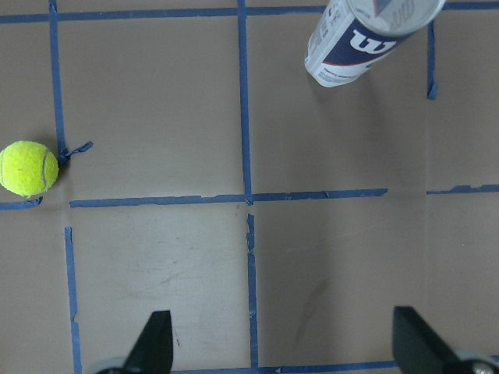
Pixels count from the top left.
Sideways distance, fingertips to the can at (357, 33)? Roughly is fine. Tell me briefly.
71 millimetres to the right, more or less.
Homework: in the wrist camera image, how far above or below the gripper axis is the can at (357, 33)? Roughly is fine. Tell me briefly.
Looks like 166 millimetres up.
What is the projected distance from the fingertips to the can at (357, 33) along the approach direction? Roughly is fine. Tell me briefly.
141 millimetres in the pointing direction.
